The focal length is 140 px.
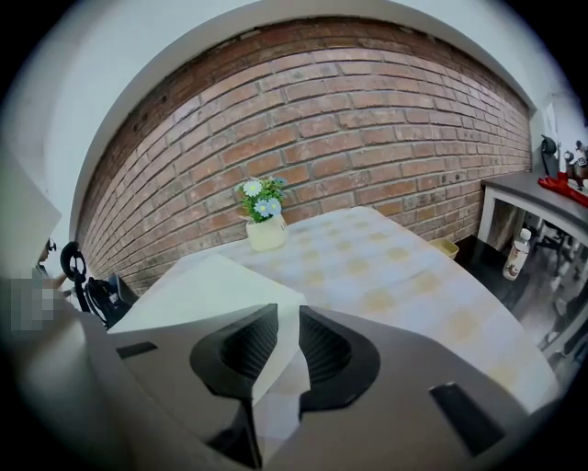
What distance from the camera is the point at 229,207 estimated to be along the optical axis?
1.431 feet

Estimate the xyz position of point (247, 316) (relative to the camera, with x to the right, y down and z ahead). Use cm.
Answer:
(-3.0, 5.4, 8.4)

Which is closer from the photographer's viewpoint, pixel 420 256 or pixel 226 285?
pixel 226 285

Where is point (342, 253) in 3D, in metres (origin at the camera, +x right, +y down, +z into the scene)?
(0.094, 0.032, 0.253)

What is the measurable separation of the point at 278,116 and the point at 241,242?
0.411 metres

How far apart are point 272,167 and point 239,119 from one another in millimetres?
183

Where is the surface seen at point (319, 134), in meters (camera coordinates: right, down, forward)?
(0.076, -0.290, 0.342)

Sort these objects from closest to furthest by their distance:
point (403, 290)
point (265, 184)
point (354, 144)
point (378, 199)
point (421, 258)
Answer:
point (403, 290) < point (421, 258) < point (265, 184) < point (354, 144) < point (378, 199)

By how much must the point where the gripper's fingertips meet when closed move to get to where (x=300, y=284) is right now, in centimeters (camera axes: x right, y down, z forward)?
(2.0, 2.5, 11.2)

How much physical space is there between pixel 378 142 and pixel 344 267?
39.9 cm

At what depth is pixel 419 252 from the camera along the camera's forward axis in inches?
7.12

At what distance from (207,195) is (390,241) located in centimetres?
53.2

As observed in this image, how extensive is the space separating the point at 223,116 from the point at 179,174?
0.813 ft

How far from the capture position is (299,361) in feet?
0.385

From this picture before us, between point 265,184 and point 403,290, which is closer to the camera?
point 403,290

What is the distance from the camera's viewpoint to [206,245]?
49.9 centimetres

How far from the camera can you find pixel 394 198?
40.4cm

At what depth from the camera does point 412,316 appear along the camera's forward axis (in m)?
0.110

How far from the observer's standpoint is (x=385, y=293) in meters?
0.151

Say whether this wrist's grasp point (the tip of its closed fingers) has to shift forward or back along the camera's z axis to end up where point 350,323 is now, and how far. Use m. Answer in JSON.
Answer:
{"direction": "back", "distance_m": 0.031}

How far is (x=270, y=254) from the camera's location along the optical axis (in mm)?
336

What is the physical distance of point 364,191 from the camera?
0.402 meters

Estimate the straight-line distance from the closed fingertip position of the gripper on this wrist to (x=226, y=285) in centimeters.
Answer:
8.5

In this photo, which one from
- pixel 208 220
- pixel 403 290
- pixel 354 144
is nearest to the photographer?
pixel 403 290

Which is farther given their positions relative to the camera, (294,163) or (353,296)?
(294,163)

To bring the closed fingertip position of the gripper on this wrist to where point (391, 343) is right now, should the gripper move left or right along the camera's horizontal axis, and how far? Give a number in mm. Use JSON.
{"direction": "right", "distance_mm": 55}

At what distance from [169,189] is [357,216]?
656mm
